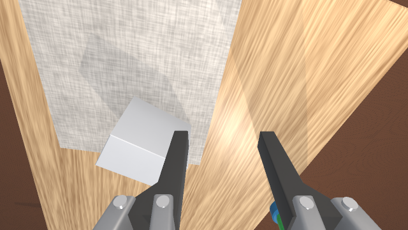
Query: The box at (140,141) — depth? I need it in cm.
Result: about 22.4 cm
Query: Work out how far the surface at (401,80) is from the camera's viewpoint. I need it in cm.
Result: about 102.5 cm
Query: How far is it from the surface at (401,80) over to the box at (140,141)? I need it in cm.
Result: about 139.3 cm
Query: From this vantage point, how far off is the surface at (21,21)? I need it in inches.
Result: about 9.0 in
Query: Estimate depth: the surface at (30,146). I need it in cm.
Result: about 33.6 cm
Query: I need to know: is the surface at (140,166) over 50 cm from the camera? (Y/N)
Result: N
